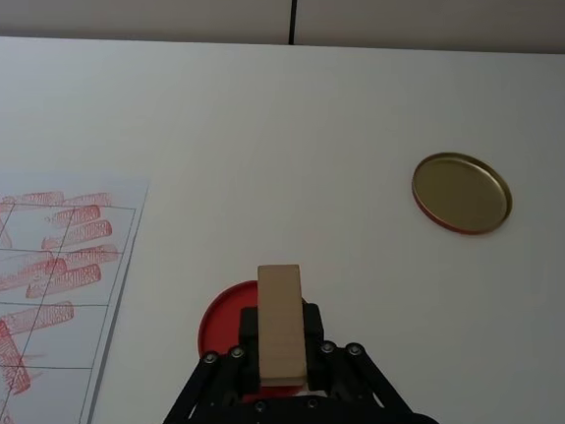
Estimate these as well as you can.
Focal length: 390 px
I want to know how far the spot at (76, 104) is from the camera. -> About 11.0 in
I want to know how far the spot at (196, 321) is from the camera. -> About 8.3 in
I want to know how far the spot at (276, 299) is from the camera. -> About 6.4 in
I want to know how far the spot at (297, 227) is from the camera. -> About 9.7 in
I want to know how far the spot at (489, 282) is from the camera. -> About 9.4 in
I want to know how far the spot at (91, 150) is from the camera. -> About 10.3 in
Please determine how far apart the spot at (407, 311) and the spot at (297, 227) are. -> About 3.2 in
